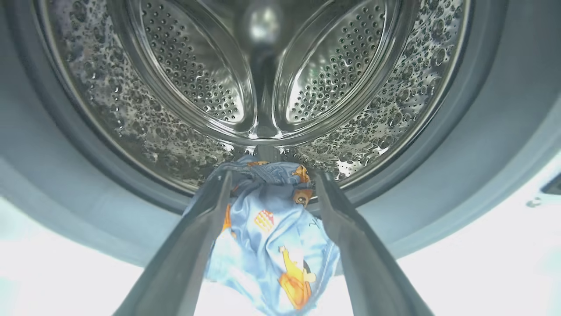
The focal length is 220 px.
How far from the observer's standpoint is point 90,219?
0.171 meters

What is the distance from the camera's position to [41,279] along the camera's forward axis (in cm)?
18.8

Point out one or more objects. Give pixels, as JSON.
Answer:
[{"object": "light blue garment", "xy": [272, 246]}, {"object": "perforated steel drum", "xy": [197, 79]}, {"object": "grey rubber seal", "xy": [438, 197]}]

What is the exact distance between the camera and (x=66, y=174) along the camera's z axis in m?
0.167

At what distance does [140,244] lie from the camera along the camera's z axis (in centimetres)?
19.2

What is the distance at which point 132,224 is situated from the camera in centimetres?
19.8

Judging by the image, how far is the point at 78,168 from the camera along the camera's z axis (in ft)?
0.595

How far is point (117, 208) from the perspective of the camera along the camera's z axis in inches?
7.76
